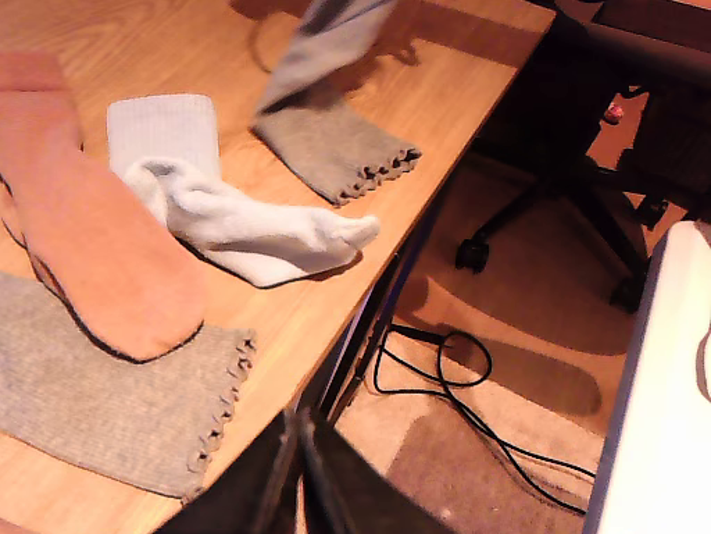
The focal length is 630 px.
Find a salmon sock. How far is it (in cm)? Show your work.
Pixel: (79, 216)
Endpoints: (23, 235), (111, 172)
Size in the image = sqrt((111 - 23)^2 + (235 - 172)^2) = 108 px
Physical size ≈ 5.5 cm
Depth = focal length * physical size / size in the image = 630 * 5.5 / 108 = 32.1 cm
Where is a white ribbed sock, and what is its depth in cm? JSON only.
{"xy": [227, 200], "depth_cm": 33.2}
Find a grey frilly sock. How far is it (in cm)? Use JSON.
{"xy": [46, 359], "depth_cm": 29.0}
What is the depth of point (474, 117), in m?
0.488
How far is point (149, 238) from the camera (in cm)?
32.0
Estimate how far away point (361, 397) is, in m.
1.188
